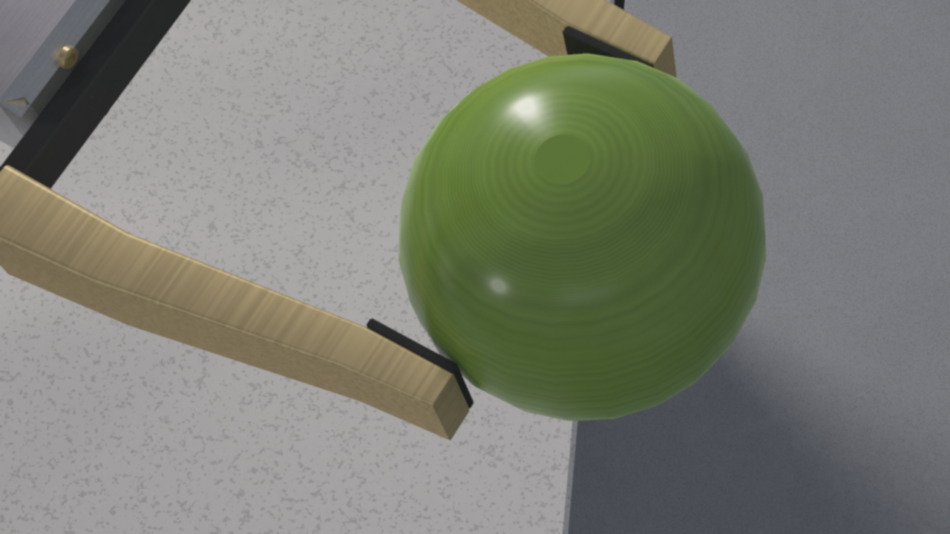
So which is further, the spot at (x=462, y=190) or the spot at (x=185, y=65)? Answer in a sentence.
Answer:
Measured from the camera, the farther of the spot at (x=462, y=190) and the spot at (x=185, y=65) is the spot at (x=185, y=65).
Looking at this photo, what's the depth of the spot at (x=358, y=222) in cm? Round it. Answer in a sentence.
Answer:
As far as I can tell, the spot at (x=358, y=222) is 77 cm from the camera.
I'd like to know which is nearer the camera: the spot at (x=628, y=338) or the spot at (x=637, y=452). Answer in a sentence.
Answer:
Between the spot at (x=628, y=338) and the spot at (x=637, y=452), the one more in the foreground is the spot at (x=628, y=338).
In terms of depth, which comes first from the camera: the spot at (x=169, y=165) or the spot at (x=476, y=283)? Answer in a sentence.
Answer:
Between the spot at (x=169, y=165) and the spot at (x=476, y=283), the one more in the foreground is the spot at (x=476, y=283).
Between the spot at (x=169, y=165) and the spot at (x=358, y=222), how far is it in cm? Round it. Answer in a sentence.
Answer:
The direct distance between the spot at (x=358, y=222) and the spot at (x=169, y=165) works out to 8 cm.
